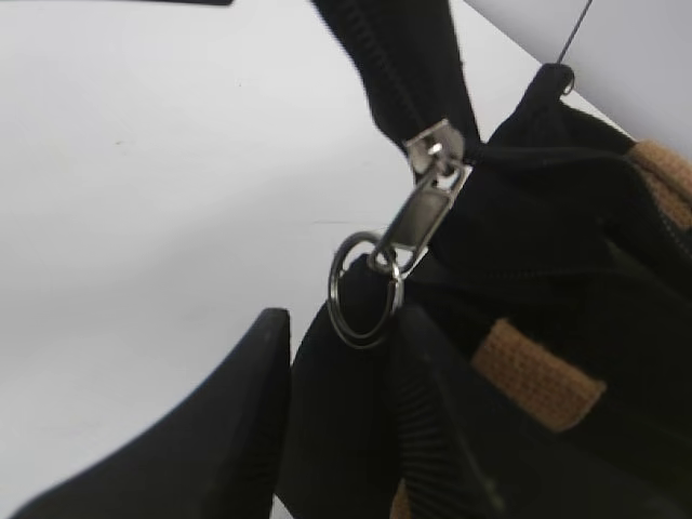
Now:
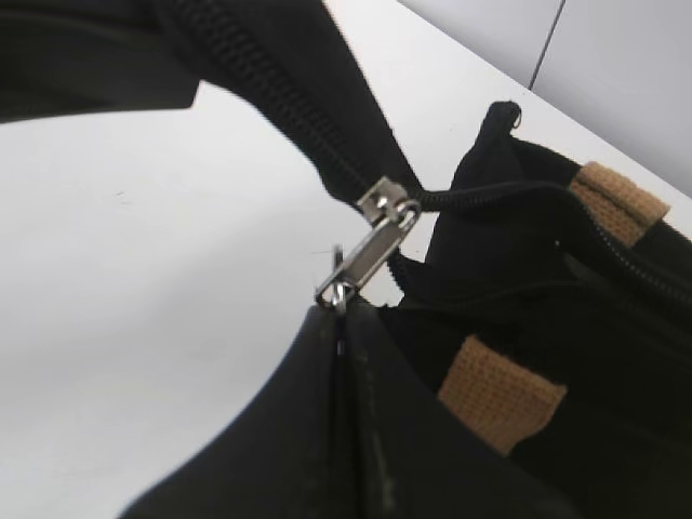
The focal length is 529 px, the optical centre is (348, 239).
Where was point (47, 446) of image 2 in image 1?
[25, 396]
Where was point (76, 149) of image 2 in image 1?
[75, 91]
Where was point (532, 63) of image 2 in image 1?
[558, 46]
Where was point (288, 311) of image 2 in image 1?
[286, 280]
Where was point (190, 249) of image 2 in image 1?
[189, 206]
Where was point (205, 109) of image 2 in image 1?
[215, 62]
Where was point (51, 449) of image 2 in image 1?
[29, 400]
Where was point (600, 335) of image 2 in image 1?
[648, 327]
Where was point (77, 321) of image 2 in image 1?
[65, 270]
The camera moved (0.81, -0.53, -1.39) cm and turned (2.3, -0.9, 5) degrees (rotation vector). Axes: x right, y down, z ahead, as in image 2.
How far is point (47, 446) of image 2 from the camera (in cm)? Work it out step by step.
Match in image 1: (25, 396)
Lens distortion: small
Corrected for the turn = (25, 396) rotated by (-2.3, 0.9, -5) degrees = (48, 445)
Parallax in x = 48 - 47 = 1 px, too small to triangulate
Depth ~ 28.7 cm
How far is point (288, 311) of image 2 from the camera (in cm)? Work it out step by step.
Match in image 1: (286, 280)
Lens distortion: small
Corrected for the turn = (286, 280) rotated by (-2.3, 0.9, -5) degrees = (299, 306)
Parallax in x = 299 - 288 = 11 px
Pixels from centre = 299 - 348 = -49 px
Depth = (focal length * move right - pixels from centre * move ahead) / parallax = (529 * 0.81 - (-49) * (-1.39)) / 11 = (428.49 - 68.11) / 11 = 360.38 / 11 = 32.8 cm
